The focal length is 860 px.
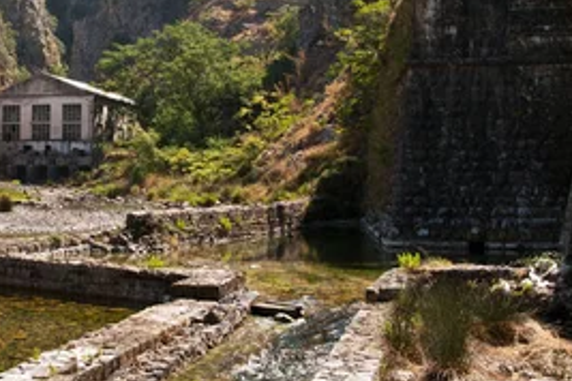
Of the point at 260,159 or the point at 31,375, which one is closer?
the point at 31,375

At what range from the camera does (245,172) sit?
148 ft

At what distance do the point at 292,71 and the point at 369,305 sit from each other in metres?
52.8

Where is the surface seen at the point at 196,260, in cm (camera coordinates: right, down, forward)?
(-240, 184, 2273)

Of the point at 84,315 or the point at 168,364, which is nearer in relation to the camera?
the point at 168,364

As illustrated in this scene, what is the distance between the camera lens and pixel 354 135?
36.5 meters

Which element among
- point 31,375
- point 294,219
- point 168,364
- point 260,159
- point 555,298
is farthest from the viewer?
point 260,159

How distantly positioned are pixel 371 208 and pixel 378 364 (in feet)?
69.3

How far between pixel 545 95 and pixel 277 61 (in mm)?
45329

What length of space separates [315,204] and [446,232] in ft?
35.7

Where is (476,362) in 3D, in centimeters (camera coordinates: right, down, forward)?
(199, 182, 968)

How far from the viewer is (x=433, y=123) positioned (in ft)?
81.0

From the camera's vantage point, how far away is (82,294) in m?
16.3

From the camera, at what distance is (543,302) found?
13.7 meters

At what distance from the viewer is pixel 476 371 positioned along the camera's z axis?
9.42m

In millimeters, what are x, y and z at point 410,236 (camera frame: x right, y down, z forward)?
(3270, 1210, 23897)

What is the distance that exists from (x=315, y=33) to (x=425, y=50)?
39.6 metres

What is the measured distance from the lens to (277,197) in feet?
124

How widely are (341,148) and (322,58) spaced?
79.2ft

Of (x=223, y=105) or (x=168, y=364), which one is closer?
(x=168, y=364)

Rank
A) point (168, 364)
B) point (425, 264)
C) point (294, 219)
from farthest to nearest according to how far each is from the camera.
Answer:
point (294, 219)
point (425, 264)
point (168, 364)

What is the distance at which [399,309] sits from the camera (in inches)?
444

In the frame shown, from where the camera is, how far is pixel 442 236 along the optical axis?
78.1 ft
